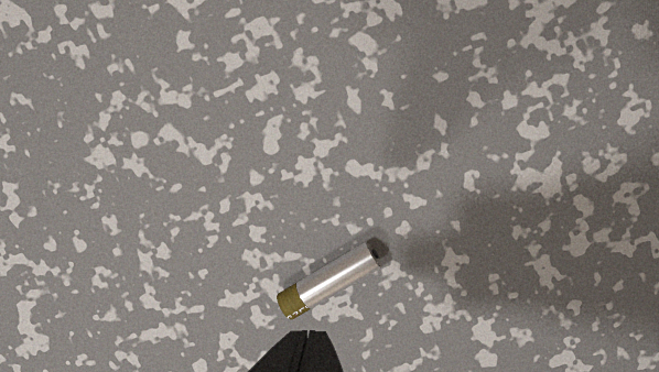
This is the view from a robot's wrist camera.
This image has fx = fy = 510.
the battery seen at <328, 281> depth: 0.232 m
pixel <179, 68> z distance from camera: 0.237 m
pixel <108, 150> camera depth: 0.246 m
